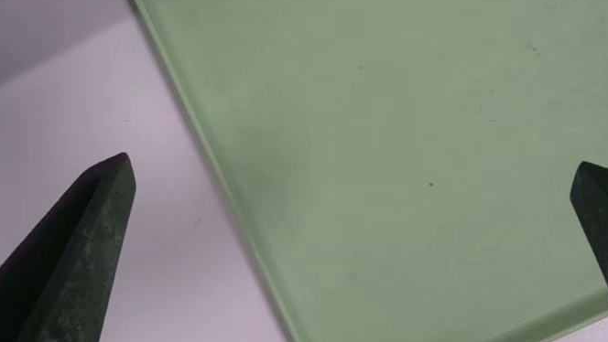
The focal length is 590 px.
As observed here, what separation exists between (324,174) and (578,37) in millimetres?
134

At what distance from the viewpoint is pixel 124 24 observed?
0.968 feet

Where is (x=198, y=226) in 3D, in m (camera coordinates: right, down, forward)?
(-0.051, 0.027, 0.287)

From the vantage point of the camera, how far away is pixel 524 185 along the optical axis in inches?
10.84

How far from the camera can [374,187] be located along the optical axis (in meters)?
0.280

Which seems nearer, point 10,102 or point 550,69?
point 550,69

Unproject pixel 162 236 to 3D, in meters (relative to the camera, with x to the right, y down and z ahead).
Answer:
(-0.069, 0.032, 0.288)

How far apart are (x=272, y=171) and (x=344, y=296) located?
0.226 feet

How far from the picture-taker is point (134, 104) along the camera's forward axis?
29.3 cm

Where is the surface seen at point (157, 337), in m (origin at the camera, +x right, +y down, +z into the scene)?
(-0.072, 0.082, 0.286)

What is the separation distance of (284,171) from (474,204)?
0.299 feet

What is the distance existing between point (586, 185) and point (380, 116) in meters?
0.167

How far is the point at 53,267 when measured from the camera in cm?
8.9

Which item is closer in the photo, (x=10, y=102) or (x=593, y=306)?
(x=593, y=306)

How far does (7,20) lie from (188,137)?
11.1 centimetres

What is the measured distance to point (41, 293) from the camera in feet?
0.273

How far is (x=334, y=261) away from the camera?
280 mm

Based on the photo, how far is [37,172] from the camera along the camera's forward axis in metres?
0.295

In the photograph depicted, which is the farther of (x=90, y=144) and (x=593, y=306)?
(x=90, y=144)

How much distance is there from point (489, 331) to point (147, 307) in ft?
0.539

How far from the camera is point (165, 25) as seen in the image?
0.954 feet
